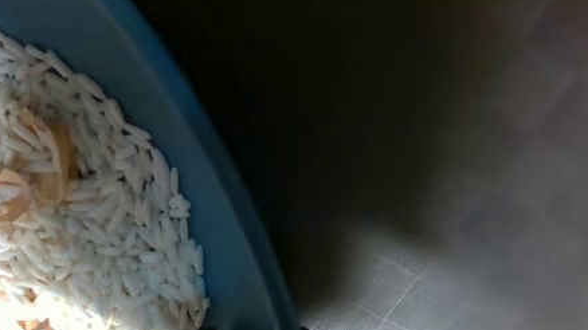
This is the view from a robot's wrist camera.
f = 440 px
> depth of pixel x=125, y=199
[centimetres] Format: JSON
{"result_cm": 8.6}
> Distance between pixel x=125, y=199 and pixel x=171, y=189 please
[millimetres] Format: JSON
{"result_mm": 10}
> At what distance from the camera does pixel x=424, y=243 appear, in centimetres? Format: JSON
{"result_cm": 9.4}
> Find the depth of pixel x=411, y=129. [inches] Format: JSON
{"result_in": 3.5}
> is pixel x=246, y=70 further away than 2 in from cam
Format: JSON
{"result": true}
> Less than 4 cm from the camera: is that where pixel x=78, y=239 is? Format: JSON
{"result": false}
